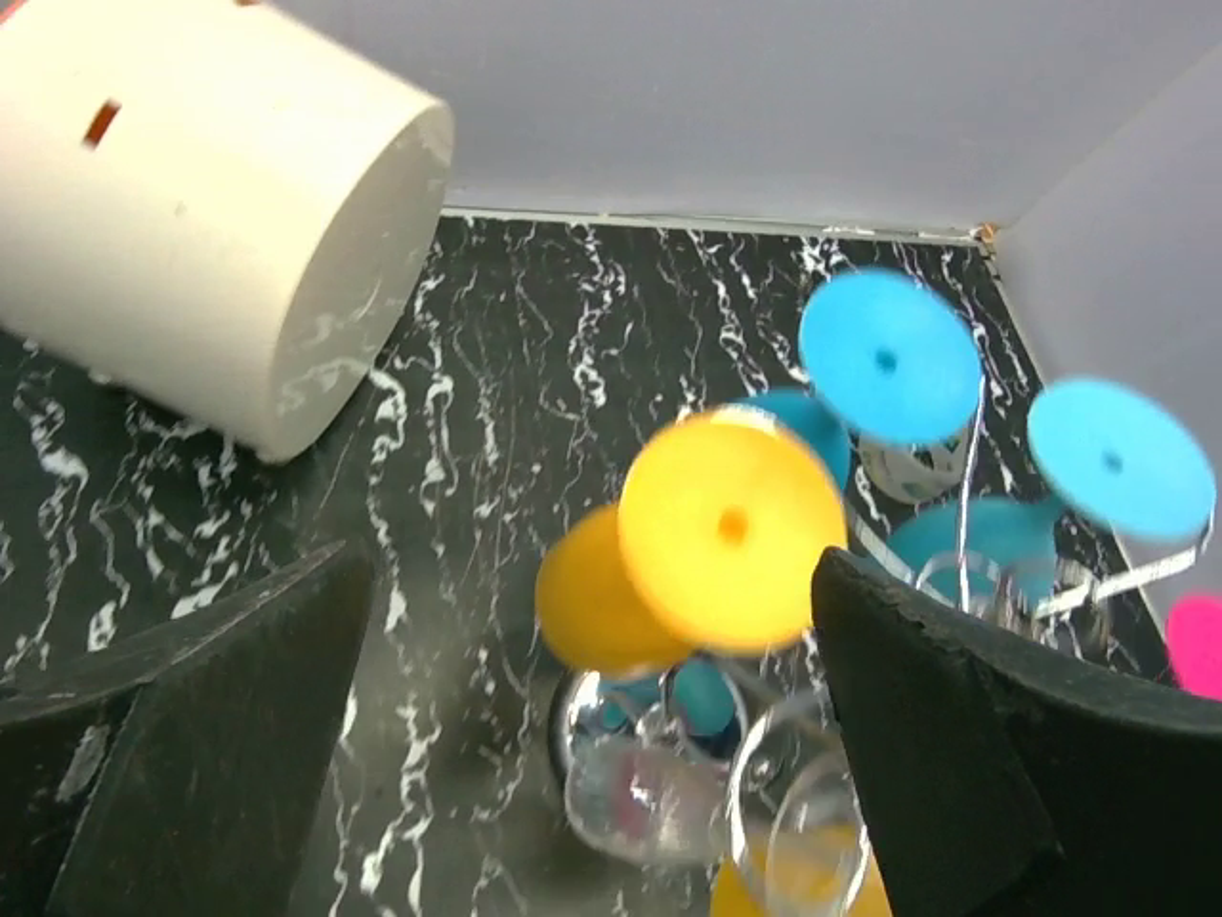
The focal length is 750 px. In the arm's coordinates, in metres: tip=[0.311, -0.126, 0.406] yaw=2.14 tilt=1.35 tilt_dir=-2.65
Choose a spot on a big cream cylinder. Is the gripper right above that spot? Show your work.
Big cream cylinder: pixel (222, 186)
Going straight down, the gripper lands at: (404, 749)
Offset right in the image ≈ -0.128 m
Offset up in the image ≈ 0.215 m
Image right, in the arm's axes = (cos(yaw), sin(yaw)) = (cos(2.14), sin(2.14)) = (-0.539, 0.842)
Image up, in the arm's axes = (-sin(yaw), cos(yaw)) = (-0.842, -0.539)
Move = offset right × image right + offset up × image up = -0.128 × (-0.539, 0.842) + 0.215 × (-0.842, -0.539) = (-0.112, -0.224) m
New position = tip + move = (0.311, -0.126) + (-0.112, -0.224) = (0.199, -0.350) m
Length of the move = √((-0.112)² + (-0.224)²) = 0.250 m
Lined up (within 0.02 m)? 0.250 ≥ 0.02, so no
